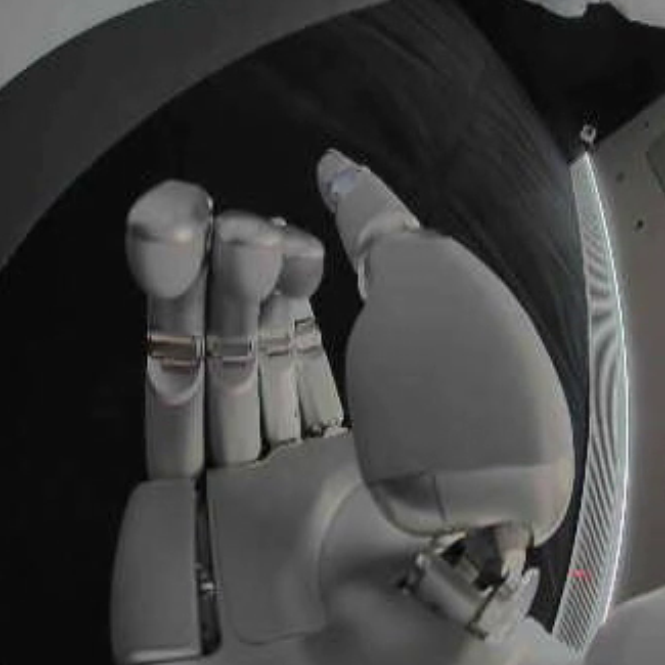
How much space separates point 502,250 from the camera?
3.392 feet

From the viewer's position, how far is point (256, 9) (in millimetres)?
235

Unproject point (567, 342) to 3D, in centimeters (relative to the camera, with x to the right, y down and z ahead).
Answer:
(131.0, 10.4, 120.6)

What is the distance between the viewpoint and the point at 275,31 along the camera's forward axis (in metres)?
0.30

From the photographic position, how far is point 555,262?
4.250 ft

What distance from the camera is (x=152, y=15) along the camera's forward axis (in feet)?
0.45

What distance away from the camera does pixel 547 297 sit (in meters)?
1.17

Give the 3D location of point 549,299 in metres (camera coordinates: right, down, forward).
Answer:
(1.143, -0.094, 1.174)

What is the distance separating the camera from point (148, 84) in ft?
0.62

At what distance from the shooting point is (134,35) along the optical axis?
0.14 metres

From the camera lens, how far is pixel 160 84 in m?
0.20

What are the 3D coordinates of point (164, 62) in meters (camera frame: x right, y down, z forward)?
(-0.174, -0.206, 0.187)

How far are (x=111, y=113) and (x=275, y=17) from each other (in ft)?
0.84
